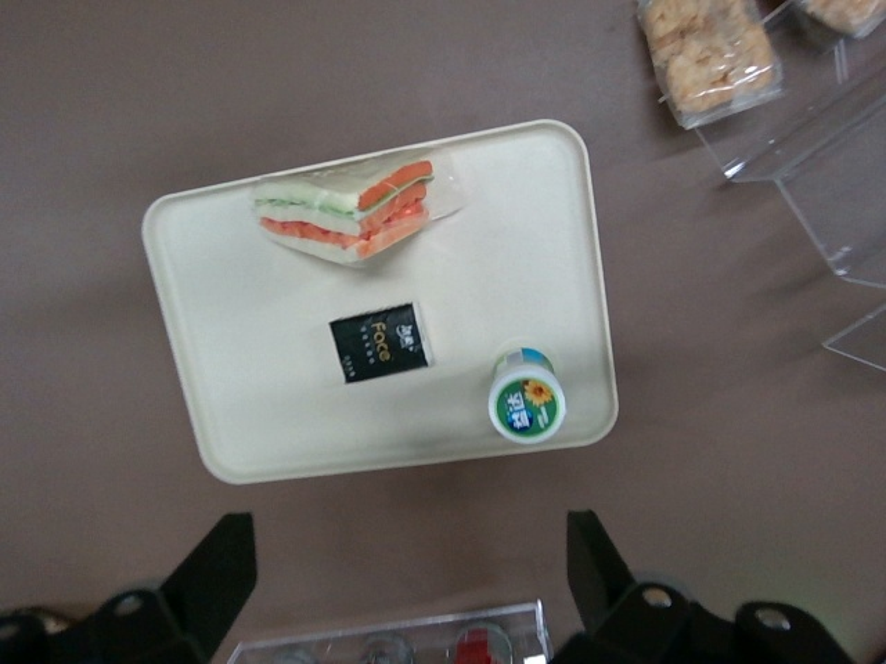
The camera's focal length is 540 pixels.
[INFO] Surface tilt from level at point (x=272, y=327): 0 deg
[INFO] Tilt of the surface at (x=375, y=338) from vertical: 89 deg
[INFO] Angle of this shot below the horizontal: 77 deg
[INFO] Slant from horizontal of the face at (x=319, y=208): 39 deg
